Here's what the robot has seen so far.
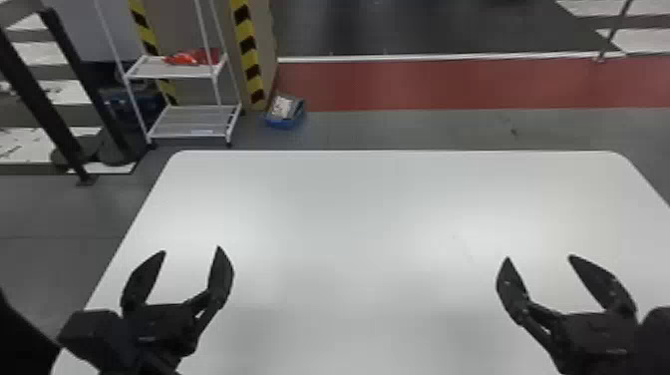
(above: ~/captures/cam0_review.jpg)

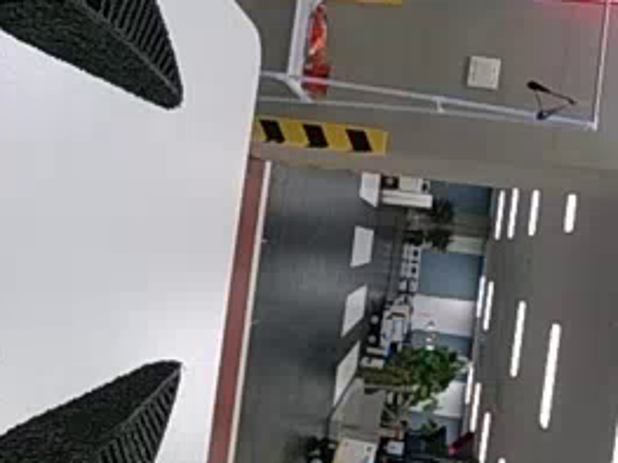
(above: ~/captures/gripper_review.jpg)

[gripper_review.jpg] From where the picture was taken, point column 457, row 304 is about 33.4 ft away.
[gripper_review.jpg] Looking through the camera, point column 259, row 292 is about 11.1 ft away.
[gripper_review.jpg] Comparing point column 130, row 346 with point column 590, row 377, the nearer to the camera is point column 130, row 346.
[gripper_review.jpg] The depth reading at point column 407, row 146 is 6.8 ft.
